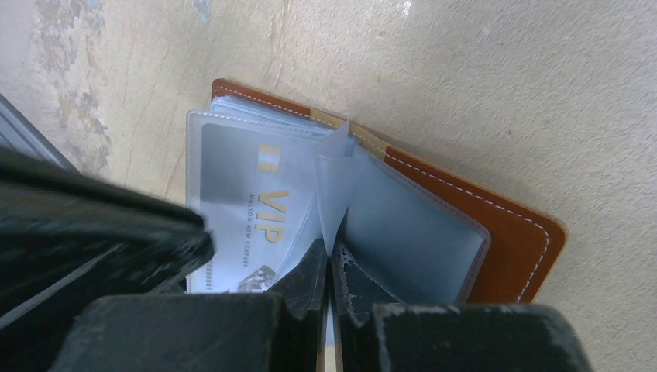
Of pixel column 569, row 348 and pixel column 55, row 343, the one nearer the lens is pixel column 569, row 348.
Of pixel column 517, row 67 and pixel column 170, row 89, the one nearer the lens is pixel column 517, row 67.
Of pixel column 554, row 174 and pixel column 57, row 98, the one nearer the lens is pixel column 554, row 174.
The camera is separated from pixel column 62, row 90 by 27.0 cm.
